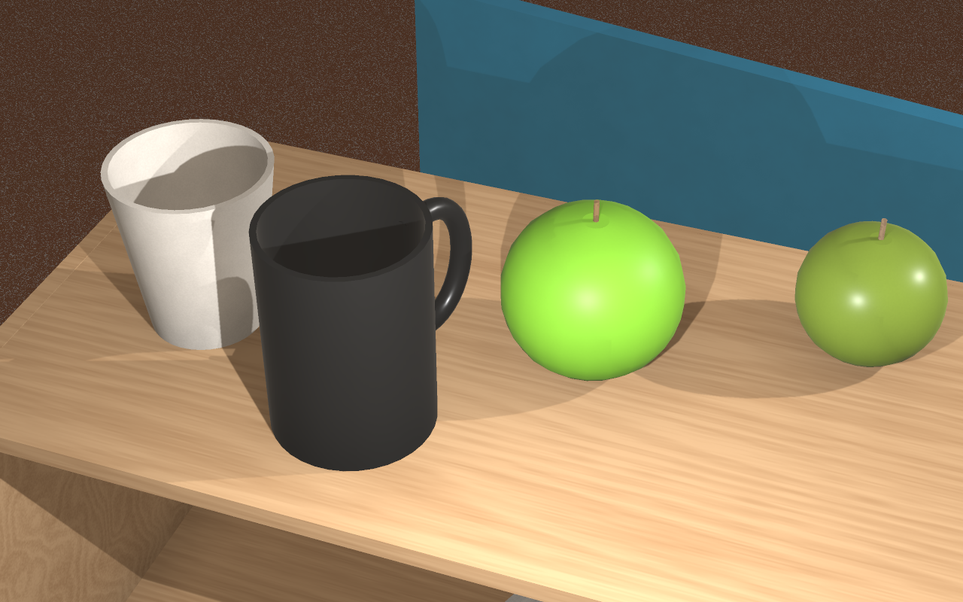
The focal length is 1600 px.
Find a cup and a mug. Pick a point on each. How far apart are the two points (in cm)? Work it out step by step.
Cup: at (195, 244), depth ≈ 69.9 cm
Mug: at (355, 327), depth ≈ 63.5 cm
Difference across the image ≈ 8.3 cm
Depth difference = 69.9 - 63.5 = 6.4 cm
Total distance = sqrt(difference across the image^2 + depth difference^2) = sqrt(8.3^2 + 6.4^2) = 10.5 cm
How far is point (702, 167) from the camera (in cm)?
144.2
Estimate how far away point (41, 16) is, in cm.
367.6
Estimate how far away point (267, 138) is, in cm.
326.4
